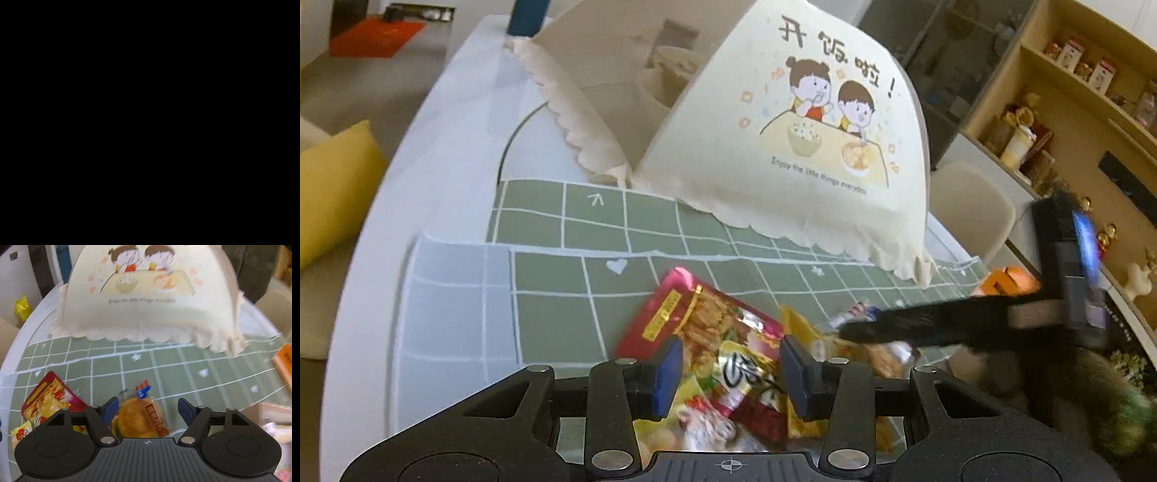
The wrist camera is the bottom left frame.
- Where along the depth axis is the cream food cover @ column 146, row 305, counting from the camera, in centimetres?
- 21.8 centimetres
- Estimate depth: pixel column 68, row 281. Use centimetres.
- 20.4 centimetres
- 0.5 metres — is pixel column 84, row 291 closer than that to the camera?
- Yes
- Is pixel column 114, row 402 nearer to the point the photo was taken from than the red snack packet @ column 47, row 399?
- Yes
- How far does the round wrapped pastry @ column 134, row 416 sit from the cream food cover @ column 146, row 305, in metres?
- 0.178 metres
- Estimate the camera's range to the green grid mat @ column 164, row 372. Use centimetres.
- 20.2 centimetres
